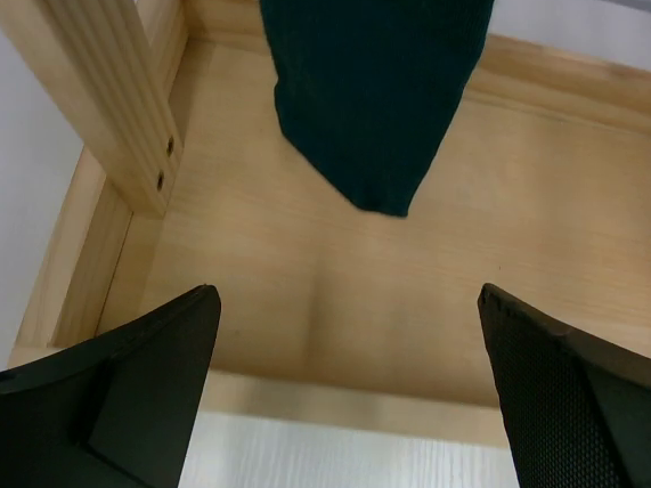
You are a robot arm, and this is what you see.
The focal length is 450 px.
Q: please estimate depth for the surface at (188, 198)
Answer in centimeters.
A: 26.2
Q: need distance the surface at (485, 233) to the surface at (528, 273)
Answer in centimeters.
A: 3.7
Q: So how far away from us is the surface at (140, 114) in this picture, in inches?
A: 7.6
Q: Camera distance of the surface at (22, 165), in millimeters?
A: 260
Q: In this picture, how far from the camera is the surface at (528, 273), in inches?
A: 10.8
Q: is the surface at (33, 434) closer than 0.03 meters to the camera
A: No
